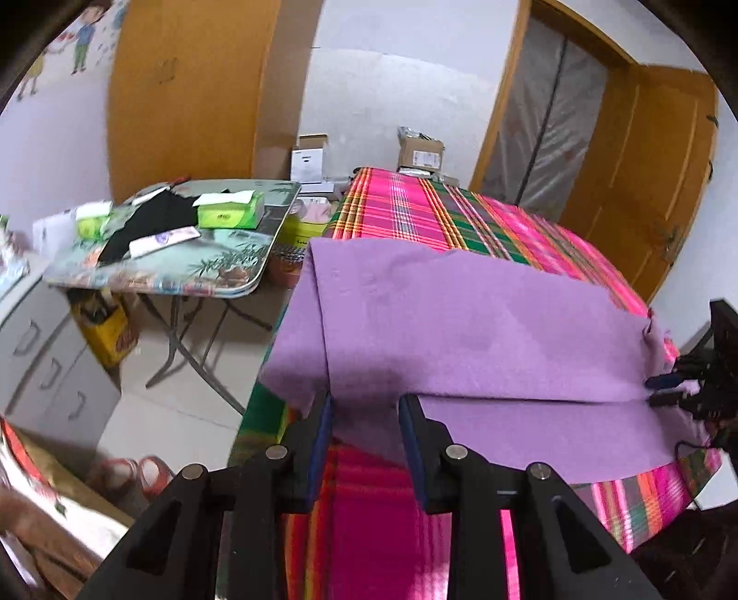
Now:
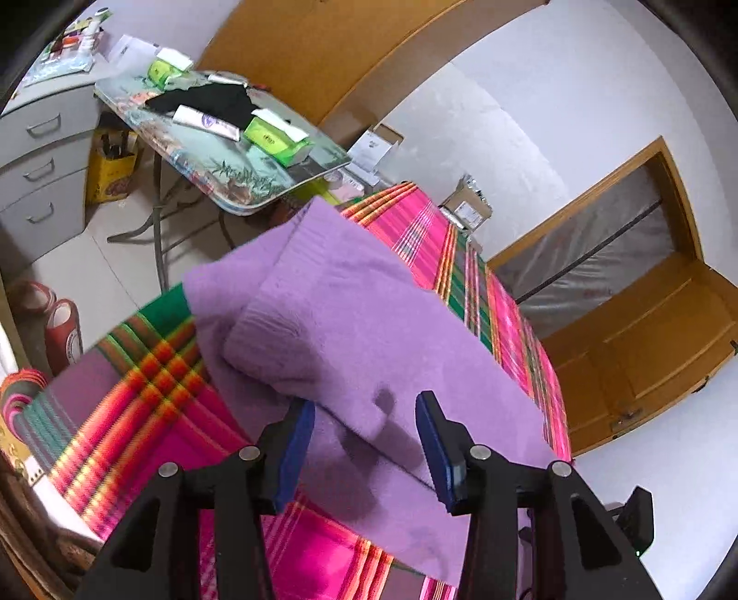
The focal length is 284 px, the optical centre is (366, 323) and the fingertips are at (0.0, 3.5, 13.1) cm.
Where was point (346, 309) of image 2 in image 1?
[403, 311]
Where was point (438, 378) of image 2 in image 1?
[510, 317]
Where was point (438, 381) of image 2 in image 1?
[512, 319]
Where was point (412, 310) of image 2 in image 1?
[451, 276]
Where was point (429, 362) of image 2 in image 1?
[495, 309]
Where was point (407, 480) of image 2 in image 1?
[532, 408]
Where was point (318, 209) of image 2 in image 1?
[319, 248]
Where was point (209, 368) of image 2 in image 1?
[332, 431]
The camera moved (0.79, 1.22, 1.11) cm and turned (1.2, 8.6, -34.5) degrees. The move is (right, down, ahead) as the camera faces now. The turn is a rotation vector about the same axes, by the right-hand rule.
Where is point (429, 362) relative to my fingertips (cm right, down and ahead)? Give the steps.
In image 1: (495, 309)
Lens distortion: too large to triangulate
Estimated depth ≈ 19.8 cm
Right of the camera = (x − centre x) × depth ÷ focal length = (429 − 366) × 19.8 ÷ 284 = 4.4 cm
Down from the camera = (y − centre y) × depth ÷ focal length = (362 − 323) × 19.8 ÷ 284 = 2.7 cm
From the fingertips = (right, down, depth) − fingertips = (4.4, 2.7, 19.8) − (0.0, 3.5, 13.1) = (4.4, -0.8, 6.7) cm
Between the fingers? no
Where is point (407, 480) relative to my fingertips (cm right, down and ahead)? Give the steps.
In image 1: (532, 408)
Lens distortion: too large to triangulate
Estimated depth ≈ 15.0 cm
Right of the camera ≈ 2.4 cm
Down from the camera ≈ 9.4 cm
From the fingertips = (right, down, depth) − fingertips = (2.4, 9.4, 15.0) − (0.0, 3.5, 13.1) = (2.4, 5.9, 1.9) cm
Between the fingers? no
